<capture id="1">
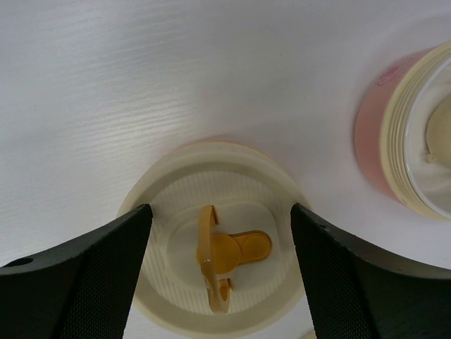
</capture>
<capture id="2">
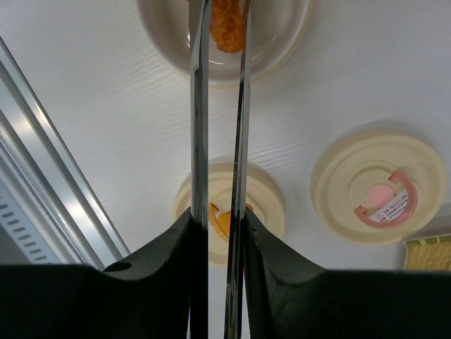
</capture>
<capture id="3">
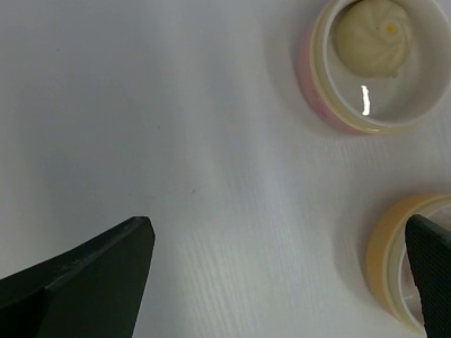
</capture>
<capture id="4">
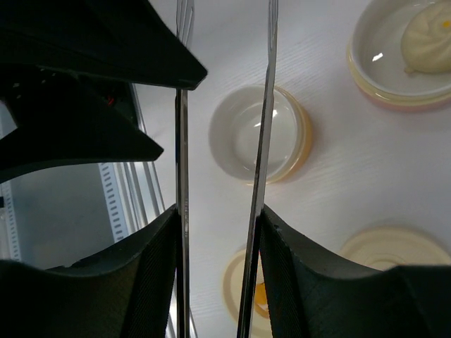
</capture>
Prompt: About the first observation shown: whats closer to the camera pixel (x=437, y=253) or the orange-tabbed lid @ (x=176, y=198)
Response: the orange-tabbed lid @ (x=176, y=198)

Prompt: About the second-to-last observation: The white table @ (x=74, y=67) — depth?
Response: 33.3cm

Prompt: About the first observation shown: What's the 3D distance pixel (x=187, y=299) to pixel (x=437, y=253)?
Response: 21.7cm

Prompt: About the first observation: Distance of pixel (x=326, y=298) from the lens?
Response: 9.8cm

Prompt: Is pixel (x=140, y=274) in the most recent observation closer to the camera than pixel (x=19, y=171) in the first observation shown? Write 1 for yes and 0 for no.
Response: 1

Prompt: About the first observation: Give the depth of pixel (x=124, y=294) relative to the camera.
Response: 11.2cm

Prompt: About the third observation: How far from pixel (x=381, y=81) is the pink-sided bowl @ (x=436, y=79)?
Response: 4.2cm

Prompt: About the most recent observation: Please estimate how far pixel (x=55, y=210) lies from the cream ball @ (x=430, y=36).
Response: 67.0cm

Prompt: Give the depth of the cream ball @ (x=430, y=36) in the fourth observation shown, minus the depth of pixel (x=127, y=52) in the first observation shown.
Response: 4.2cm

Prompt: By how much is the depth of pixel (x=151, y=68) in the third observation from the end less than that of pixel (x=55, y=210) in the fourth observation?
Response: 34.3cm

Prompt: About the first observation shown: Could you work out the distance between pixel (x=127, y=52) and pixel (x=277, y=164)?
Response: 13.3cm

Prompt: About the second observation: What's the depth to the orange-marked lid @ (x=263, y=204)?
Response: 26.8cm

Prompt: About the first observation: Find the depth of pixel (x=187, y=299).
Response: 15.9cm

